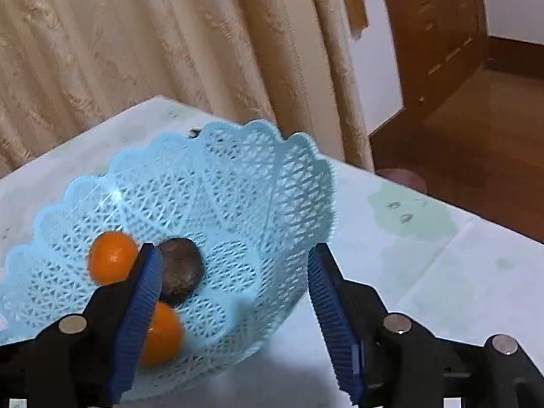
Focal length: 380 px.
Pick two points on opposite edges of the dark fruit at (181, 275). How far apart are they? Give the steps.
Real size ≈ 3.8 cm
Endpoints: (180, 237), (182, 301)
Size in the image = √((182 − 180)² + (301 − 237)²) = 64 px
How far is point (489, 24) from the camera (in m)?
1.739
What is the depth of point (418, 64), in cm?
144.4
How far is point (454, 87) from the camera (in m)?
1.679
